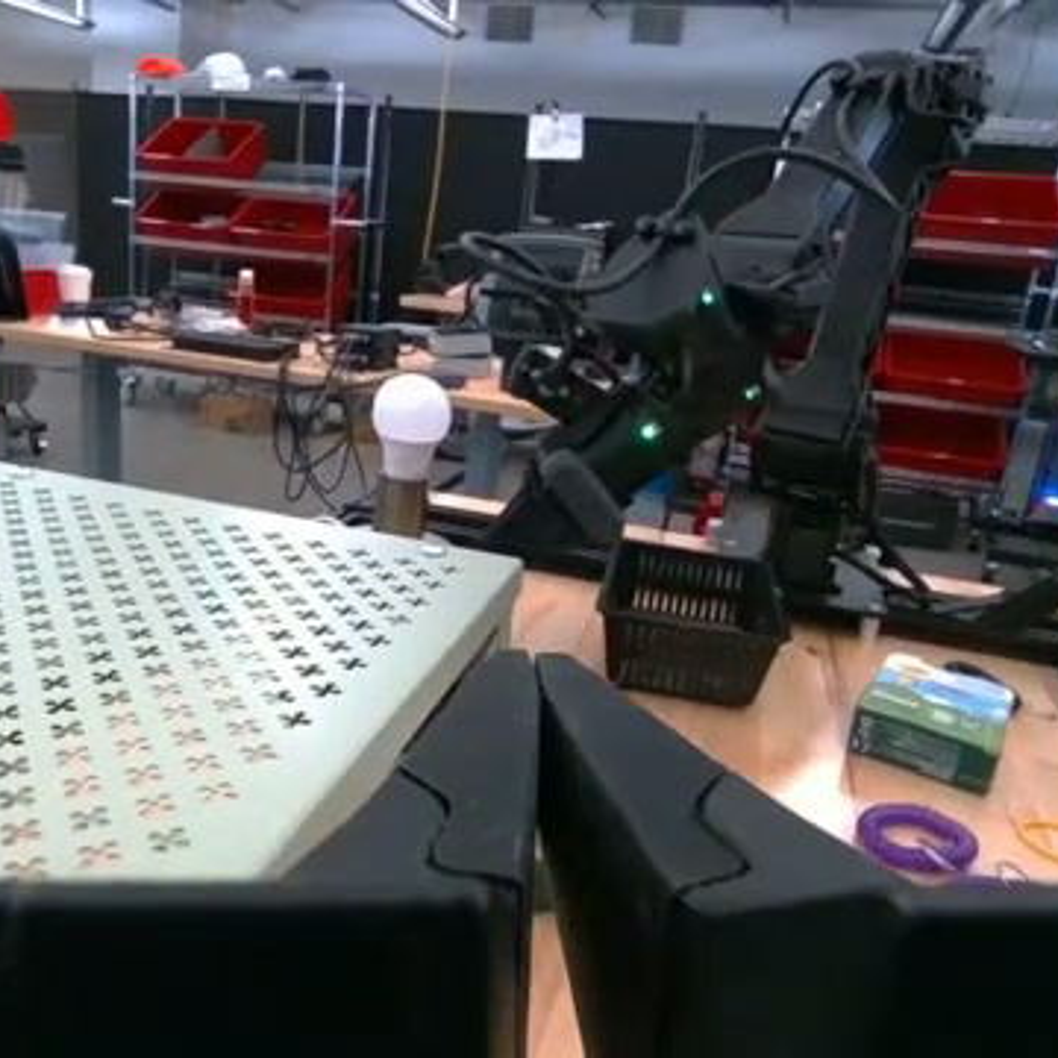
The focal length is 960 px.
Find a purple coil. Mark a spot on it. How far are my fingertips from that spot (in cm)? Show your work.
Where the fingertips would meet: at (537, 705), depth ≈ 11.0 cm
Purple coil: at (947, 853), depth ≈ 44.3 cm
Forward = object depth − fingertip depth = 44.3 − 11.0 = 33.3 cm
Right of the fingertips ≈ 22.3 cm
Down from the fingertips ≈ 12.8 cm
Distance = √(forward² + right² + down²) = √(33.3² + 22.3² + 12.8²) = 42.1 cm
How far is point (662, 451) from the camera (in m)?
0.563
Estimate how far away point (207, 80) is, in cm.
480.5
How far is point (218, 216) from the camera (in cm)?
483.4
